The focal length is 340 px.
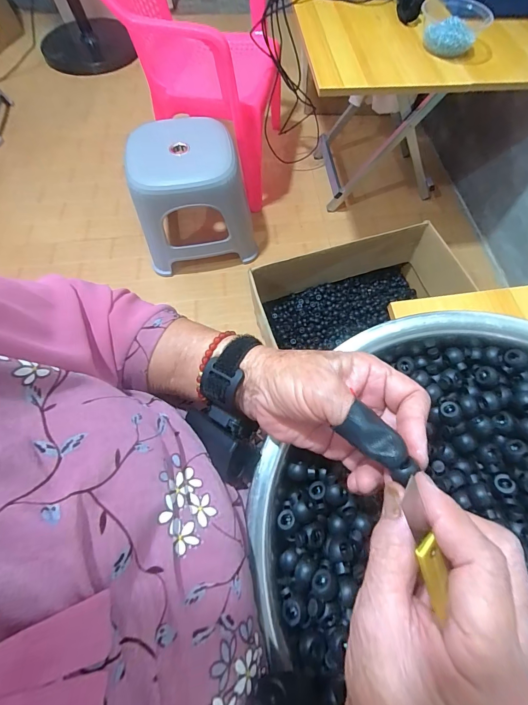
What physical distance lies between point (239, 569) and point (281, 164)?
4.025 ft

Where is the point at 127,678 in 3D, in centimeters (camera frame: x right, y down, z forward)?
(-6.2, 15.1, 19.9)

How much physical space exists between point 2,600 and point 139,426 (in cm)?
10.0

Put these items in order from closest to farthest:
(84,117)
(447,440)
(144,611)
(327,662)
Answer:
(144,611) → (327,662) → (447,440) → (84,117)

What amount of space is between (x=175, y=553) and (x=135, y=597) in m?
0.026

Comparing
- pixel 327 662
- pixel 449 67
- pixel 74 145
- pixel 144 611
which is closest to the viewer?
pixel 144 611

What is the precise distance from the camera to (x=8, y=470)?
193 mm

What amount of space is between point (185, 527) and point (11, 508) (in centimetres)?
9.3

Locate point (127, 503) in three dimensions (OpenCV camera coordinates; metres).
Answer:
(-0.074, 0.080, 0.217)

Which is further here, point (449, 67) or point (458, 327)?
point (449, 67)

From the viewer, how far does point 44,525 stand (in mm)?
188

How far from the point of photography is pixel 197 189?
758 millimetres

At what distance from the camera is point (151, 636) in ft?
0.702

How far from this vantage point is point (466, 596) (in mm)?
156

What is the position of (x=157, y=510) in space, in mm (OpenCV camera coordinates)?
(-60, 88, 228)

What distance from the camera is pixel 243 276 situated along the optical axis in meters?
1.016

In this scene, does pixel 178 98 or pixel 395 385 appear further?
pixel 178 98

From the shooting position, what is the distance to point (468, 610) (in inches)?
6.07

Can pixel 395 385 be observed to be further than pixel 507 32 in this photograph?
No

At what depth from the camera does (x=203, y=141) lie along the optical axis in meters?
0.787

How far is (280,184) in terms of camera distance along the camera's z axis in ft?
3.680

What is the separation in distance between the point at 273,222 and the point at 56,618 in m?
1.062

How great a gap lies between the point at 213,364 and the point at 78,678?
0.169m
